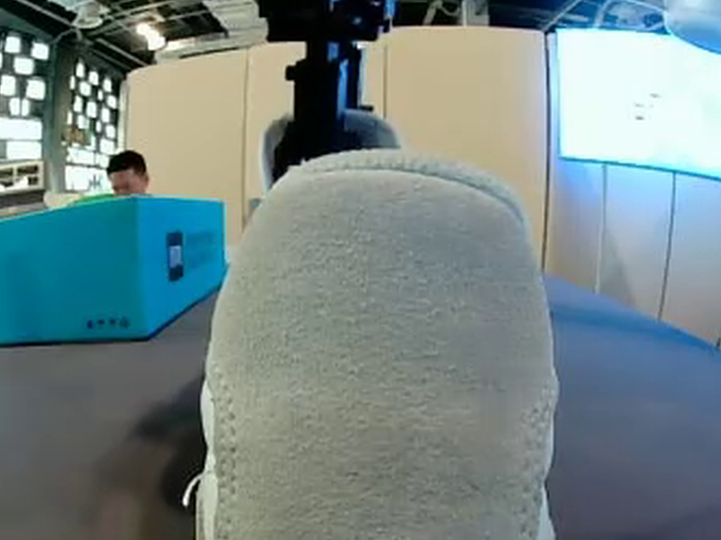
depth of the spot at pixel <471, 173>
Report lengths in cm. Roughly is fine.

9

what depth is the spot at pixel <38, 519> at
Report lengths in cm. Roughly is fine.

14

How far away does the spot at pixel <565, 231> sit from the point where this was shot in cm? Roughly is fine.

217

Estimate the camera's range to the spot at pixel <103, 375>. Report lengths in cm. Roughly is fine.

32

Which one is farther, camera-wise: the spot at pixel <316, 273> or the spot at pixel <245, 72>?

spot at pixel <245, 72>

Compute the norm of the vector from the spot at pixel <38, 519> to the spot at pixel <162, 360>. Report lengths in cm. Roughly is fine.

22

